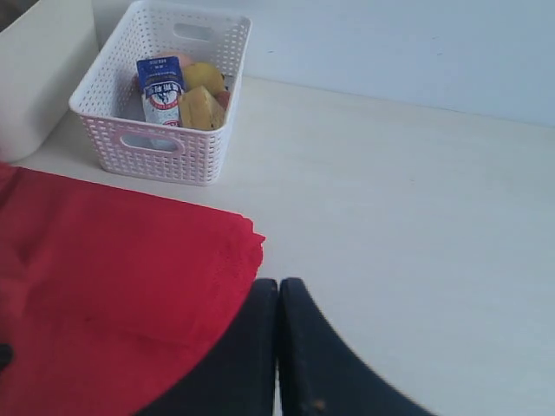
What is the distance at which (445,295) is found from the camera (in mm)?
414

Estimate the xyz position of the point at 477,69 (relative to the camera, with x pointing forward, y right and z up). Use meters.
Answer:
(0.540, 0.252, 0.153)

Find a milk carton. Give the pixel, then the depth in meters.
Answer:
(160, 91), 0.447 meters

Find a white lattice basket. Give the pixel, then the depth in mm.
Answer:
(152,147), 433 mm

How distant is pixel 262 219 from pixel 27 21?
0.925 feet

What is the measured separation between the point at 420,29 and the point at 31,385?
0.522 meters

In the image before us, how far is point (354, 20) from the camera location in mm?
512

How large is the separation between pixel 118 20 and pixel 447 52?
417 millimetres

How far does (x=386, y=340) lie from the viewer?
379 mm

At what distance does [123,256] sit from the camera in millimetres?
398

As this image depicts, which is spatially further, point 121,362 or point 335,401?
point 121,362

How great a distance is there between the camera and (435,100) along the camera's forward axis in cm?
58.6

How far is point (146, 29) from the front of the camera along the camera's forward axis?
54.0 centimetres

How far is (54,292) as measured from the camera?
1.206ft

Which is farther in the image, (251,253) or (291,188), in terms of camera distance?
(291,188)

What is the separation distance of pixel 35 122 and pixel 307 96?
1.074 feet

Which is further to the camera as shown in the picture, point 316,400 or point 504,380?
point 504,380

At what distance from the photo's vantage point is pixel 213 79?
0.508 metres

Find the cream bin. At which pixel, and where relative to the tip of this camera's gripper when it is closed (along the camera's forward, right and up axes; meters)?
[43, 78], offset (0.315, -0.233, 0.146)

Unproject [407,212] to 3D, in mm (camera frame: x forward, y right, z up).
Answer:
(474, 145, -23)
